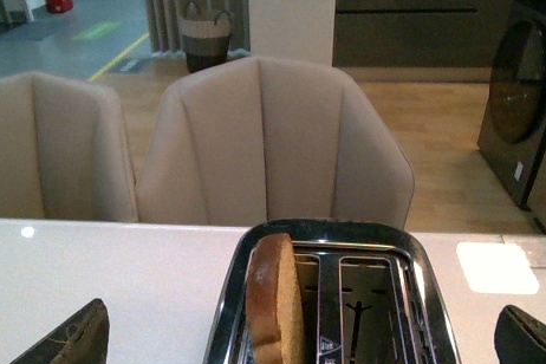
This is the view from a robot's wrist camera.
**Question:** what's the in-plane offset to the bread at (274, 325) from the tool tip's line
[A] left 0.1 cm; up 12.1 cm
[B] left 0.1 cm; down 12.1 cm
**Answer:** B

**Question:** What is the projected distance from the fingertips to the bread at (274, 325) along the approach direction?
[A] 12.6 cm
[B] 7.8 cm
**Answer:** A

